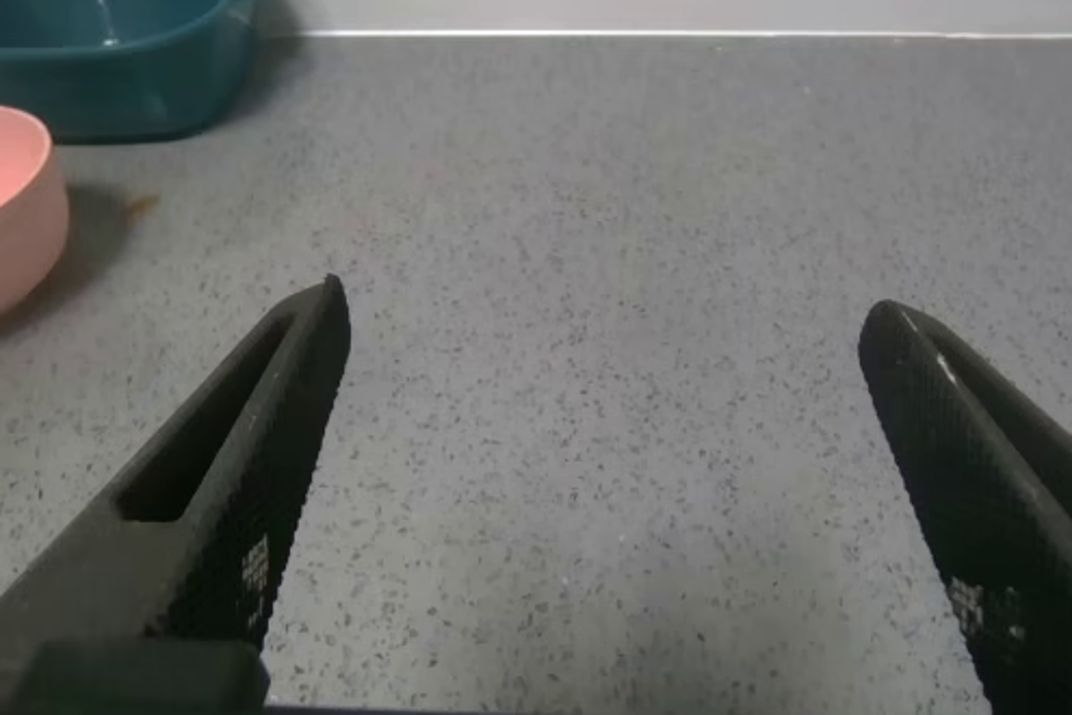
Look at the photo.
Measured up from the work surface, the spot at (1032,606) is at 0.168 meters.
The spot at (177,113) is 0.022 meters above the work surface.
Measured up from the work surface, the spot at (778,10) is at 0.024 meters.
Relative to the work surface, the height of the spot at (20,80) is 0.060 meters.
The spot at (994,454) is 0.173 meters above the work surface.
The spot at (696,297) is 0.000 meters above the work surface.
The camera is 0.244 meters above the work surface.
